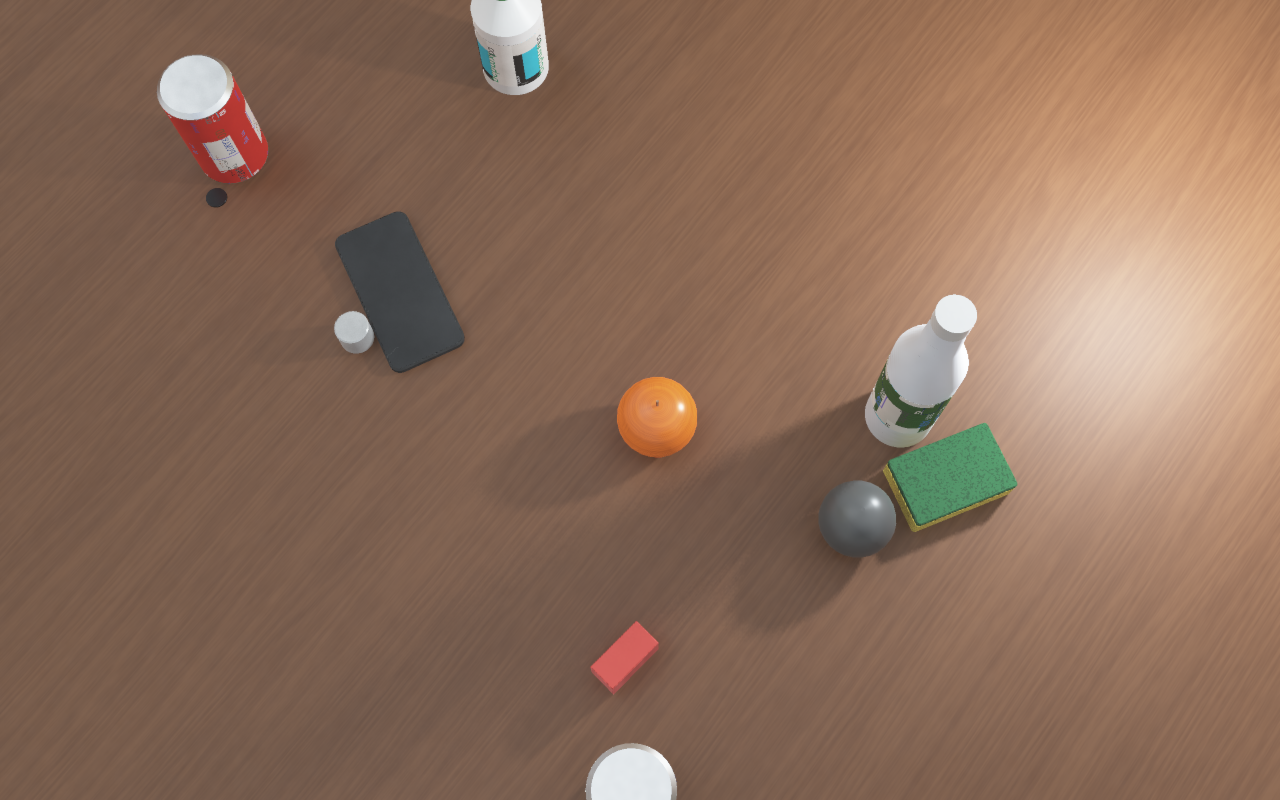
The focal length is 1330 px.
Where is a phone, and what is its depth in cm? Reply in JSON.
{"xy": [399, 292], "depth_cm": 120.7}
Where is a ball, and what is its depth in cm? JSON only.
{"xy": [857, 519], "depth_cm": 107.9}
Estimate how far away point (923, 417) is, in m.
1.087
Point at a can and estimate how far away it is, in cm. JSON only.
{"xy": [213, 118], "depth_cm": 114.8}
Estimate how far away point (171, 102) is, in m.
1.143
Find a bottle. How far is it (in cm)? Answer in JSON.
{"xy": [921, 375], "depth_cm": 102.1}
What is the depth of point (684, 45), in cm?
130.1
